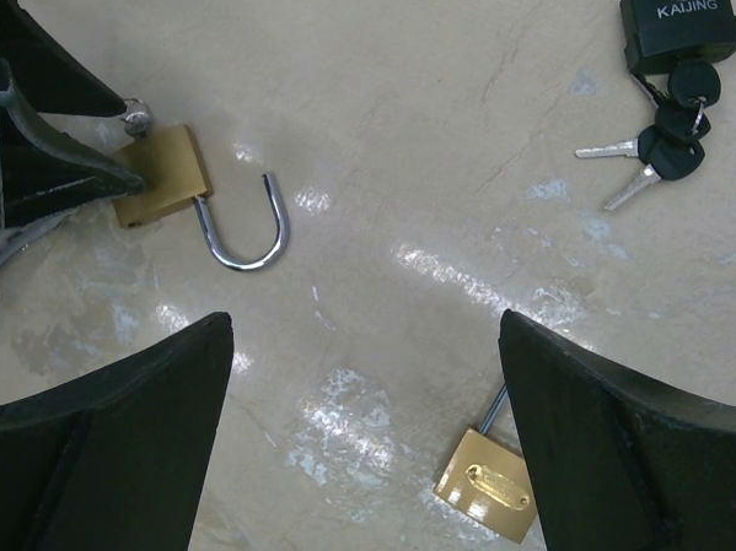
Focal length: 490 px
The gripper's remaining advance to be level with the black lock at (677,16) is 7.8 inches.
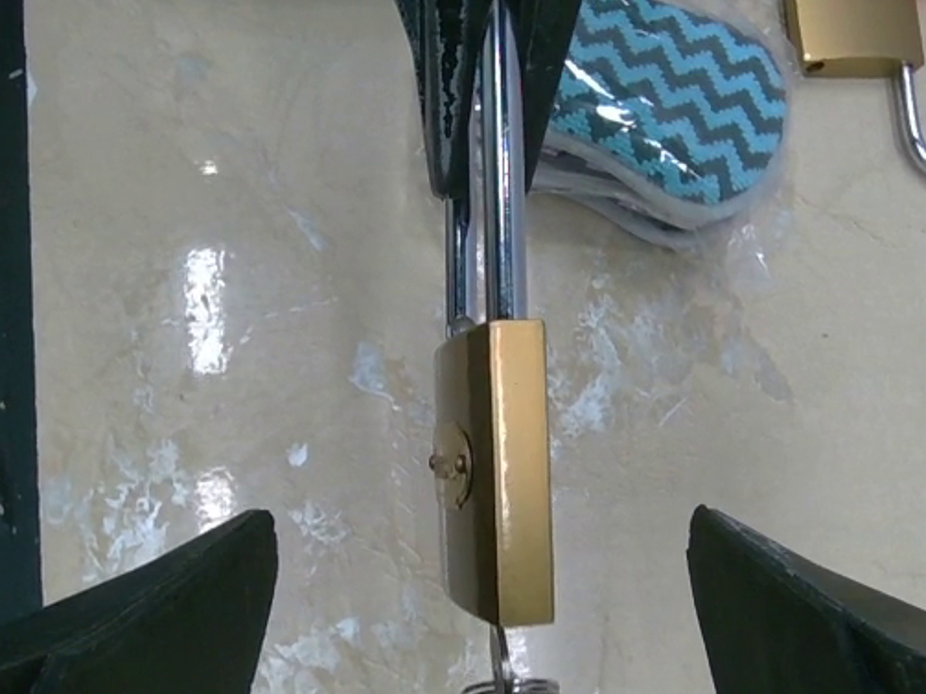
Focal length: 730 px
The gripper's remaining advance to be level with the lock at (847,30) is 11.7 inches.
